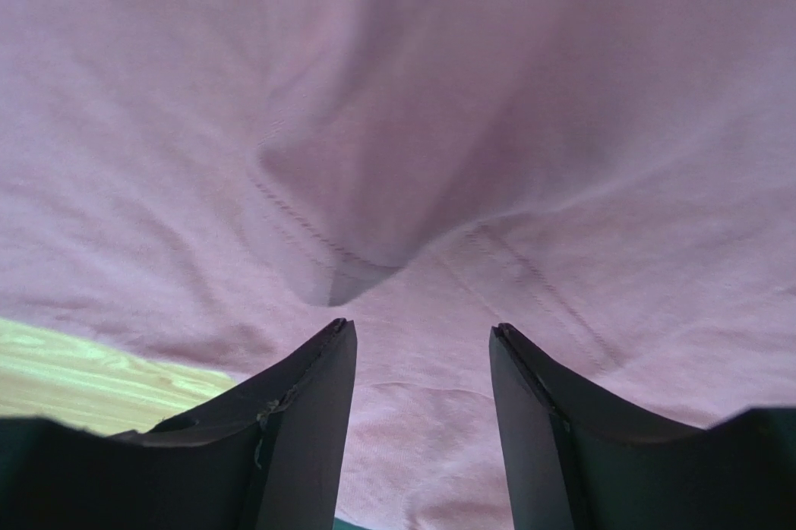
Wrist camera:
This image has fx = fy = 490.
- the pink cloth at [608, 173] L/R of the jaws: right
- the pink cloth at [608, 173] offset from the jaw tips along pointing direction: 3.1 centimetres
